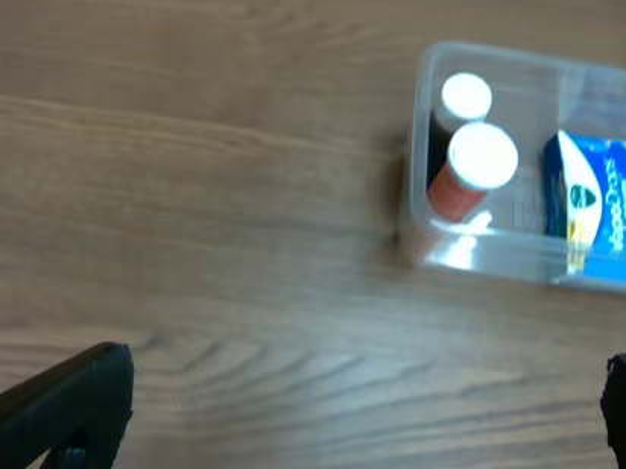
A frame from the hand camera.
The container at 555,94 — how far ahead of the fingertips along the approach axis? 10.7 inches
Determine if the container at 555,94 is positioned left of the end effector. no
